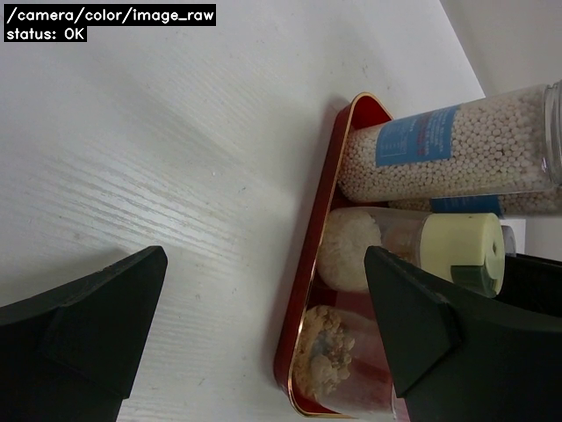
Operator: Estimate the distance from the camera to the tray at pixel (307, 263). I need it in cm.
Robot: 22.9
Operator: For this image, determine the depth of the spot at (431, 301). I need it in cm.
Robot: 8.2
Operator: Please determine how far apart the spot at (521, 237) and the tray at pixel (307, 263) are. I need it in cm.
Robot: 72.4
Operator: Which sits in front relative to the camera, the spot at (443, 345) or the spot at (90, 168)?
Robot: spot at (443, 345)
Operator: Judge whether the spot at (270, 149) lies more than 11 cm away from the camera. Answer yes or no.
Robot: Yes
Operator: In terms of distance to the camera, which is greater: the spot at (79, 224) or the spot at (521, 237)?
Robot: spot at (521, 237)
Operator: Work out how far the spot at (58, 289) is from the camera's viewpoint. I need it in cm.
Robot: 9.8
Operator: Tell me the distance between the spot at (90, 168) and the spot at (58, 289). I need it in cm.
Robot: 7.0
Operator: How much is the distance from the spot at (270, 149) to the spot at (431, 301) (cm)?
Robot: 16.3
